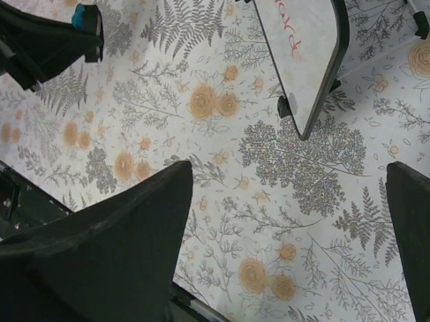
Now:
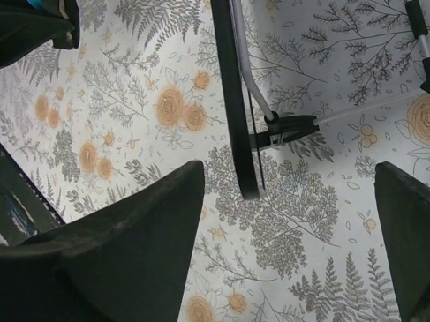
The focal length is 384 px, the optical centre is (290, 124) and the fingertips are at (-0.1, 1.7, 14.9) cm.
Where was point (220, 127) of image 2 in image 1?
[252, 107]
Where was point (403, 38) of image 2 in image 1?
[395, 5]
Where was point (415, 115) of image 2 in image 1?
[414, 58]
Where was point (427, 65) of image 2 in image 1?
[417, 18]
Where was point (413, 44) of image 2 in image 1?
[403, 8]
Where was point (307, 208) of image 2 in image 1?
[339, 152]
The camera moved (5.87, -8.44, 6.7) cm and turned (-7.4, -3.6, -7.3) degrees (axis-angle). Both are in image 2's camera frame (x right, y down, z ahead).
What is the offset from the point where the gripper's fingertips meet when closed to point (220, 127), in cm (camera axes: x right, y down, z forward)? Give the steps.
In image 1: (252, 107)
Lens distortion: small
Without the rotation = (252, 107) rotated by (7.4, 3.6, 7.3) degrees = (282, 54)
Parallax in y = 54 - 127 = -73 px
Pixels from centre = 54 - 124 = -70 px
Depth = (focal length · move down - pixels from centre · move ahead) / parallax = (384 · (-8.44) - (-70) · 6.7) / (-73) = (-3240.96 - (-469)) / (-73) = -2771.96 / (-73) = 38.0 cm
Right of the camera = (x - centre x) · depth / focal length = (220 - 290) · 38.0 / 384 = -6.9 cm
Down from the camera = (y - centre y) · depth / focal length = (127 - 124) · 38.0 / 384 = 0.3 cm
Offset = (right, down, depth) - fingertips = (-6.9, 0.3, 38.0) - (-0.1, 1.7, 14.9) = (-6.8, -1.4, 23.1) cm
Between the fingers? no
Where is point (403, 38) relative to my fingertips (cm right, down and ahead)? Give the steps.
In image 1: (395, 5)
Lens distortion: small
Without the rotation = (395, 5) rotated by (7.4, 3.6, 7.3) degrees = (446, -38)
Parallax in y = -38 - 38 = -76 px
Pixels from centre = -38 - 124 = -162 px
Depth = (focal length · move down - pixels from centre · move ahead) / parallax = (384 · (-8.44) - (-162) · 6.7) / (-76) = (-3240.96 - (-1085.4)) / (-76) = -2155.56 / (-76) = 28.4 cm
Right of the camera = (x - centre x) · depth / focal length = (403 - 290) · 28.4 / 384 = 8.4 cm
Down from the camera = (y - centre y) · depth / focal length = (38 - 124) · 28.4 / 384 = -6.4 cm
Offset = (right, down, depth) - fingertips = (8.4, -6.4, 28.4) - (-0.1, 1.7, 14.9) = (8.5, -8.1, 13.5) cm
Between the fingers? no
